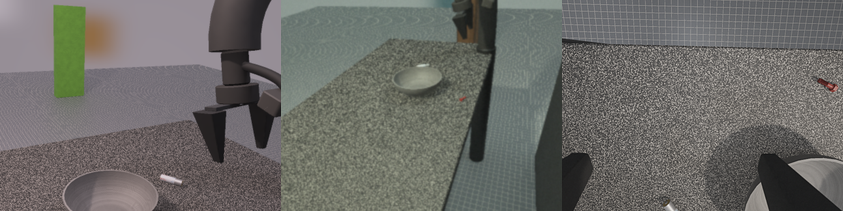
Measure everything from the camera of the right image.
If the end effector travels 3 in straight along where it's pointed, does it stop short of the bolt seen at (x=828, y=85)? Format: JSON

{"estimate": true}

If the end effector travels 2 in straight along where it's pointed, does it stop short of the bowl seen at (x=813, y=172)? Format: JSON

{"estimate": true}

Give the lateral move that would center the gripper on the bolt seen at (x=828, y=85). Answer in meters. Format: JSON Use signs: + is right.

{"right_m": 0.180}

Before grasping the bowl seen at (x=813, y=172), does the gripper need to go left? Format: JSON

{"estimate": false}

